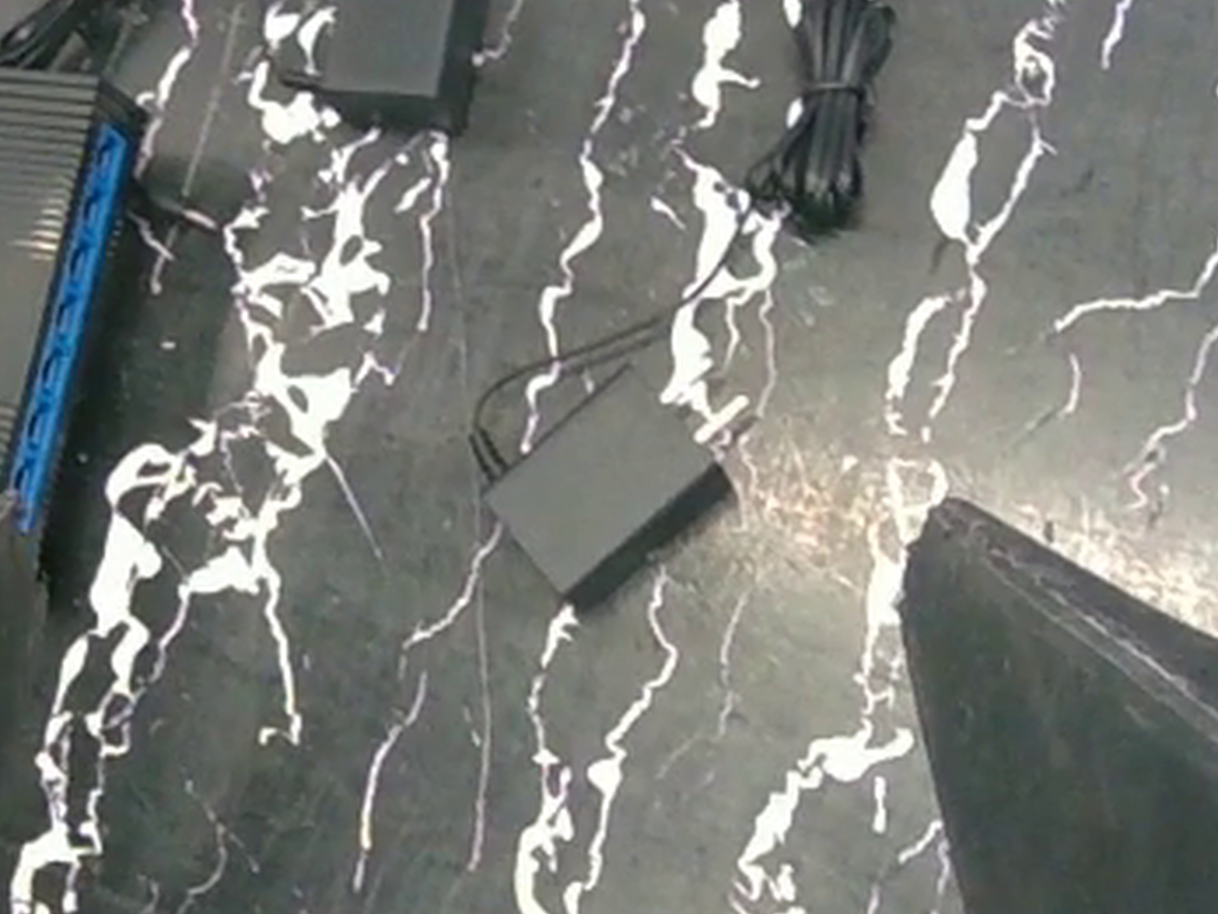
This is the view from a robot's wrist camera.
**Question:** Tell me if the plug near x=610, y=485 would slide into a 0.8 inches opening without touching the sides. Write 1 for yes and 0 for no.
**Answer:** 0

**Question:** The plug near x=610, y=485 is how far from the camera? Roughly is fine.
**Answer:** approx. 14 inches

